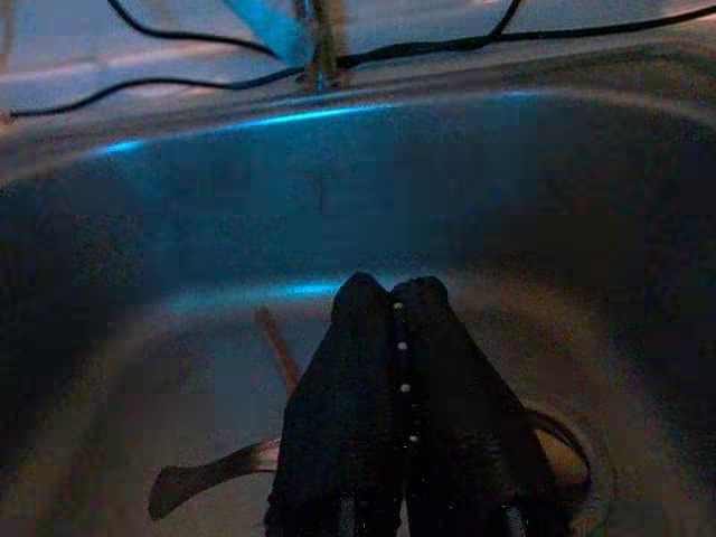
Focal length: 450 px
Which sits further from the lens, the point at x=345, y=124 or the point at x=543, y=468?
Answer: the point at x=345, y=124
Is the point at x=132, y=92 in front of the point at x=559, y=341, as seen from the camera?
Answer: no
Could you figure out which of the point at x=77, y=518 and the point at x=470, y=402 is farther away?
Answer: the point at x=77, y=518
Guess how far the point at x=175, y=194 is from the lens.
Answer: approximately 34.0cm
